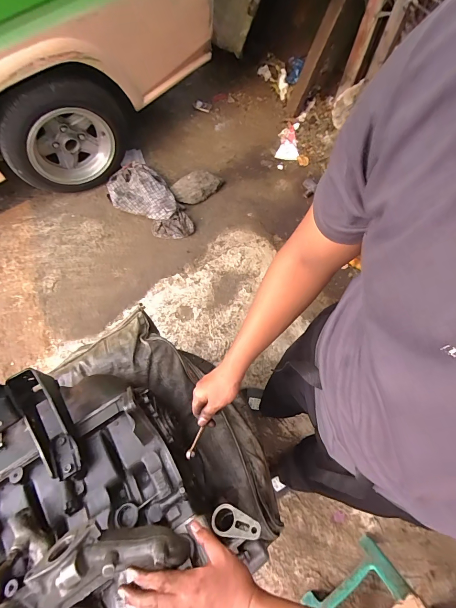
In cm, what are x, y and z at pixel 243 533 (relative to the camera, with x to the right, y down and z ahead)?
(2.3, 33.4, 45.0)

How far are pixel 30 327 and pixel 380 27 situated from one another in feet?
6.007

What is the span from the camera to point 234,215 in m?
1.491

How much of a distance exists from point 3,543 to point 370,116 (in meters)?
0.745

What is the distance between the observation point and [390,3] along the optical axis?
1123 mm

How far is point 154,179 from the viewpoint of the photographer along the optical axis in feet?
4.680

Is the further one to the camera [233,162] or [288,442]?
[233,162]

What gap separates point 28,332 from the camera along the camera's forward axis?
129.2 cm

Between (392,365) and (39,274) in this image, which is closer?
(392,365)

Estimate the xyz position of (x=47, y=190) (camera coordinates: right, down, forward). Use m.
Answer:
(-0.841, -0.527, 1.441)

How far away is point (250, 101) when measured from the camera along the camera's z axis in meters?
1.708

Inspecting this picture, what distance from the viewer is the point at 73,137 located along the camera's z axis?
1.307 meters

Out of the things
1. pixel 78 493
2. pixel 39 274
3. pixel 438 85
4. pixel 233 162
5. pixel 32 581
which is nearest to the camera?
pixel 438 85

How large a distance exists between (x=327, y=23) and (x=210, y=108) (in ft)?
2.142

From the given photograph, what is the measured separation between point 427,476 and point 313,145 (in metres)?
1.677

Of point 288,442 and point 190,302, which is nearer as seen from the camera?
point 288,442

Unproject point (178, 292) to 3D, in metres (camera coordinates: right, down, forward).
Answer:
(-0.224, -0.052, 1.384)

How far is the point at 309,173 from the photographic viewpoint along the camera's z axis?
5.029ft

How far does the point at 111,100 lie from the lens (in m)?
1.246

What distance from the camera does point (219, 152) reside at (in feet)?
5.336

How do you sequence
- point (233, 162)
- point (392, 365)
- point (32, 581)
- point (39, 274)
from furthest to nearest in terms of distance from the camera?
point (233, 162), point (39, 274), point (32, 581), point (392, 365)

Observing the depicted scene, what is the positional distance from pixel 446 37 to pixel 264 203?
1391mm

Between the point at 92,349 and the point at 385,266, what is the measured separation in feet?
2.288
